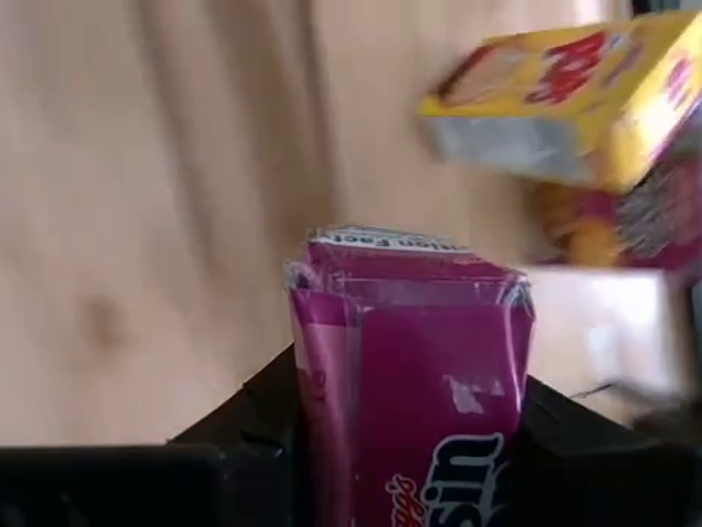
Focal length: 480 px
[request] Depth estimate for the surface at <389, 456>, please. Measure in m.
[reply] ~0.064 m.
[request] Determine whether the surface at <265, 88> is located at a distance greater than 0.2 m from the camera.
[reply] Yep.
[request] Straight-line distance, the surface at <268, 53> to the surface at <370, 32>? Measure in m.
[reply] ~0.071 m.
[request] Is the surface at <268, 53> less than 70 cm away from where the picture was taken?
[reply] Yep.
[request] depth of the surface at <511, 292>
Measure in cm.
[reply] ~6.7 cm.
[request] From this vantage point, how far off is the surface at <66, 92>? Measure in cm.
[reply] ~27.3 cm.
